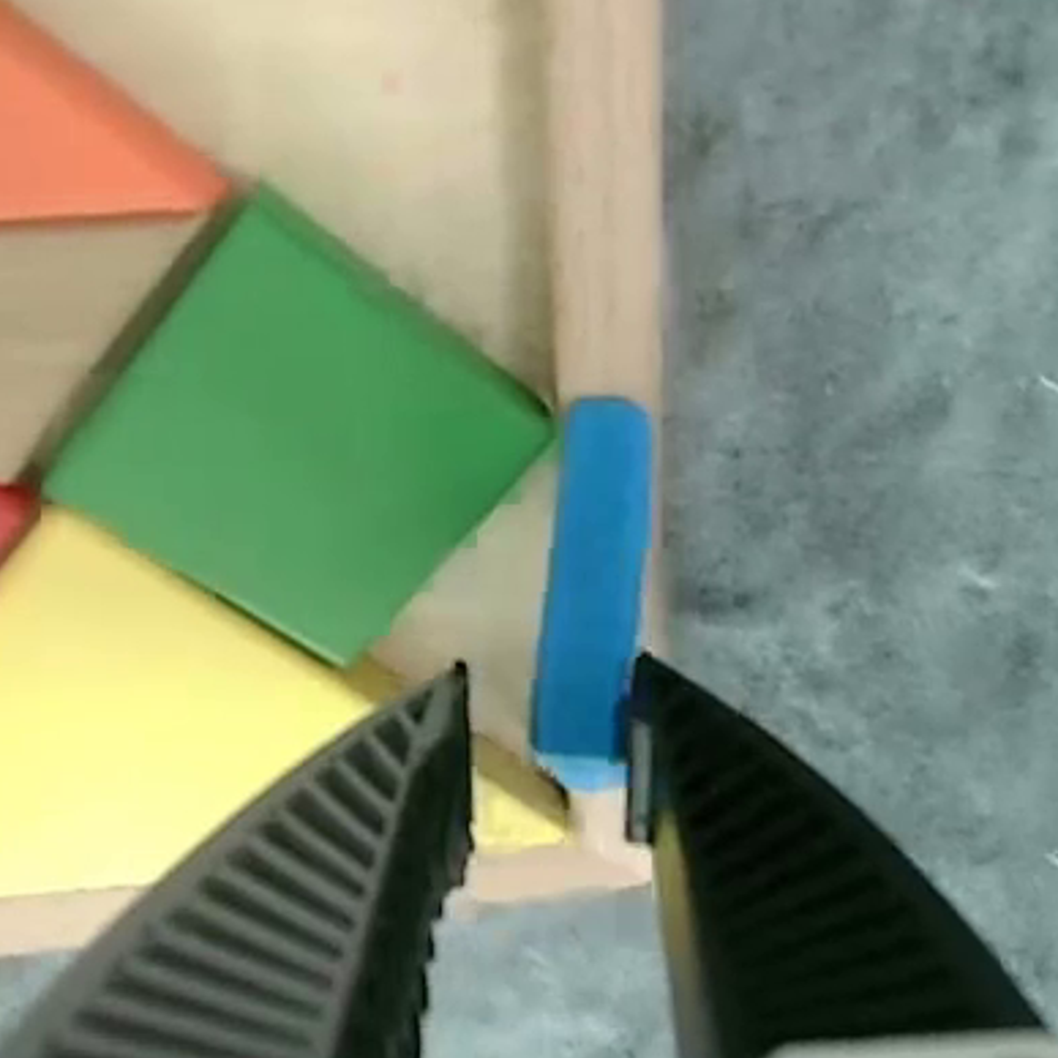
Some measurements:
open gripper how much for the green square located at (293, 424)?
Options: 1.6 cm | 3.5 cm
3.5 cm

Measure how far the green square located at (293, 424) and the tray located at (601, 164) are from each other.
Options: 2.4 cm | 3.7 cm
3.7 cm

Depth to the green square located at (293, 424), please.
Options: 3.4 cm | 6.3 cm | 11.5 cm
11.5 cm

